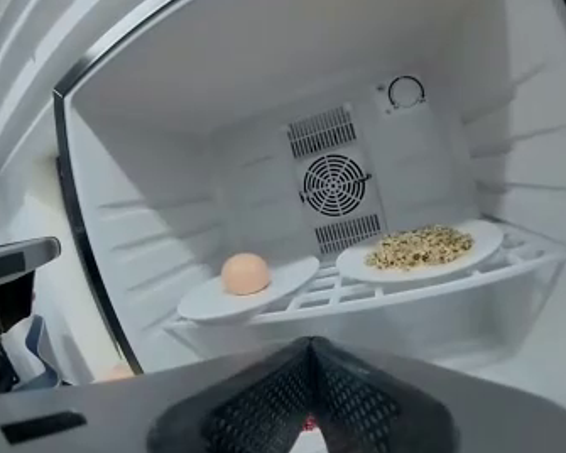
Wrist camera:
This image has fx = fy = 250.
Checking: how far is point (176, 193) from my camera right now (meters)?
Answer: Estimated at 0.31 m.
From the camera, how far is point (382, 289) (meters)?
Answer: It's roughly 0.17 m from the lens.
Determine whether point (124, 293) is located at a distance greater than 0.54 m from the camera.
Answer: No
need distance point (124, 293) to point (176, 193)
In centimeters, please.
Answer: Around 14 cm.
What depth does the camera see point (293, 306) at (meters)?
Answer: Its depth is about 0.20 m.
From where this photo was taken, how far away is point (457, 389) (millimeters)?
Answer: 57 mm, roughly.
